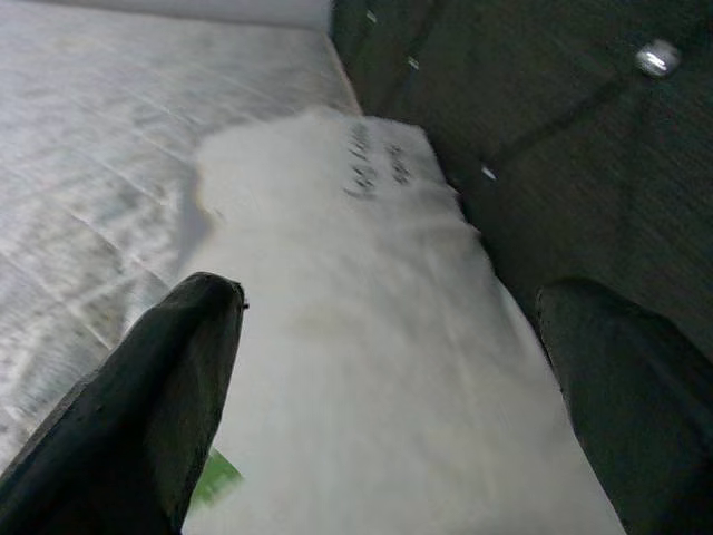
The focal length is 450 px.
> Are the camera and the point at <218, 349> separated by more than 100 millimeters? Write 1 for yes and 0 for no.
0
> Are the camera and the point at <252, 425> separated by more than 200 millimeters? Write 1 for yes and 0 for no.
1
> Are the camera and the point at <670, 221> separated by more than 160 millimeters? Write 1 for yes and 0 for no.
1
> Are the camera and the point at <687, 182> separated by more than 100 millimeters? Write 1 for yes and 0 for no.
1
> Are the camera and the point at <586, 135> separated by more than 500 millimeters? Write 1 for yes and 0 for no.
0
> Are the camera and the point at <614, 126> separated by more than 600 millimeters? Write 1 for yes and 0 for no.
0
